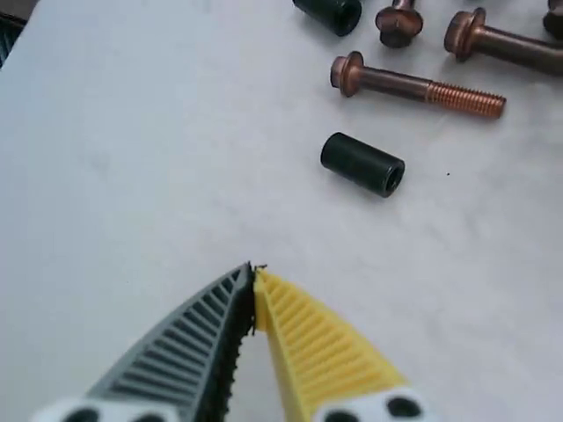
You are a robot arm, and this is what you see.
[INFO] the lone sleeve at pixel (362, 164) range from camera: 17.7 cm
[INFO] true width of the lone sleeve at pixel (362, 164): 1.8 cm
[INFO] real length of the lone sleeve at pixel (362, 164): 4.0 cm
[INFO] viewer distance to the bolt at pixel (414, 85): 17.8 cm
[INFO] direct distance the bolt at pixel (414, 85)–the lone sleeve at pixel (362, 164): 4.2 cm
